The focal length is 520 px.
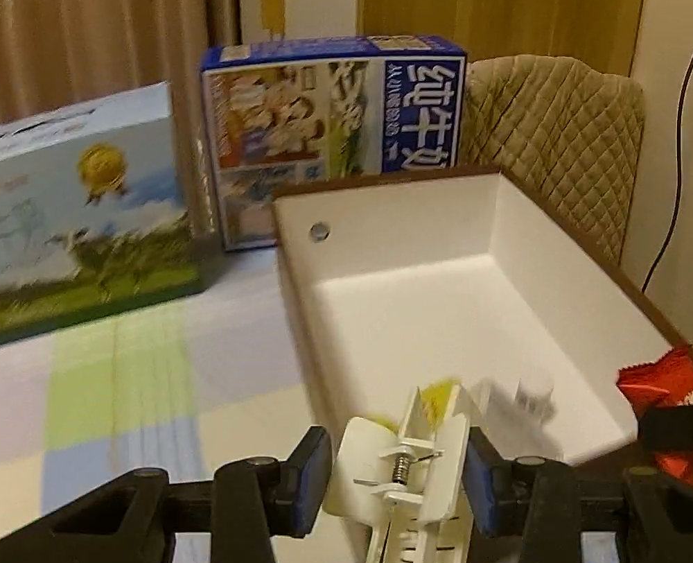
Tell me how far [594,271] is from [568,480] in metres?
0.350

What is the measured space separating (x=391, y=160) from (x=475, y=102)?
0.141 metres

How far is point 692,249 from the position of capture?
0.719 m

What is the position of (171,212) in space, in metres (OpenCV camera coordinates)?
(-0.169, -0.067, 0.476)

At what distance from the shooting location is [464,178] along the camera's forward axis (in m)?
0.513

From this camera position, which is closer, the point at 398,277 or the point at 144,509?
the point at 144,509

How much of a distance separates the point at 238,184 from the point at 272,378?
22.3cm

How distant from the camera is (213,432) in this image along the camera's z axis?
0.395 metres

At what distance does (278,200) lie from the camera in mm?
479

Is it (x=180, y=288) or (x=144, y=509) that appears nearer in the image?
(x=144, y=509)

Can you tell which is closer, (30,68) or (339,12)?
(339,12)

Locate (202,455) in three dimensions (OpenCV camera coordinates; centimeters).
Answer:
(-11.5, 13.3, 37.8)

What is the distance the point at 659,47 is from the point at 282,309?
0.725 m

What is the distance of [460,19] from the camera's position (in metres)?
0.598

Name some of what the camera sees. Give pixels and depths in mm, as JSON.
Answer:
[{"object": "white bin", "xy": [480, 283], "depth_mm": 542}, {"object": "checkered tablecloth", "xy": [78, 399], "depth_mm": 420}, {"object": "sky-and-meadow box", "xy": [58, 213], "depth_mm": 432}, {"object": "white plastic clip", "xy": [411, 486], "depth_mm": 133}, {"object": "red packet", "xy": [664, 383], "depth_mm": 189}, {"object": "blue milk box", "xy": [335, 129], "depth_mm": 532}]

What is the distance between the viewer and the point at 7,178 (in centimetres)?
39.2

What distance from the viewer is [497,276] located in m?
0.551

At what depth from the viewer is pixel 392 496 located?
0.416 ft
